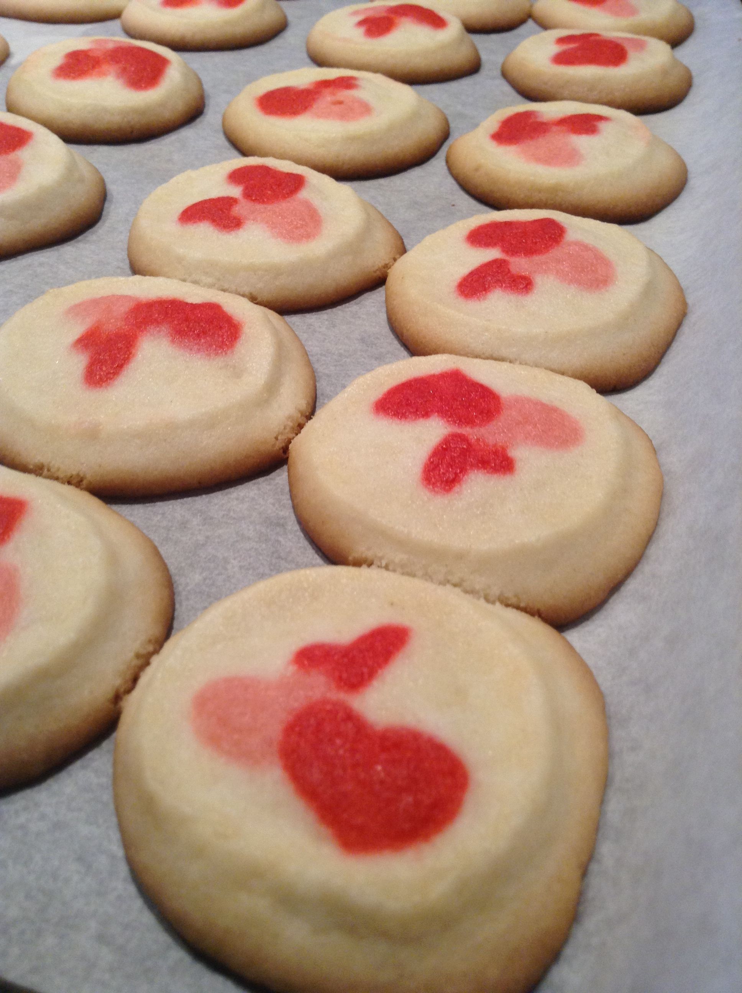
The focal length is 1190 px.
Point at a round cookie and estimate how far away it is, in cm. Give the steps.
Pixel: (480, 480)
Endpoints: (289, 451), (655, 513)
Span in the image = sqrt((655 - 289)^2 + (513 - 451)^2) = 371 px
Physical span: about 5.6 cm
Distance = focal length * physical span / span in the image = 1190 * 5.6 / 371 = 18.0 cm
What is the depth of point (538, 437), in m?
0.183
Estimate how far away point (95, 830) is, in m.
0.155
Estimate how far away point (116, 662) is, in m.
0.165
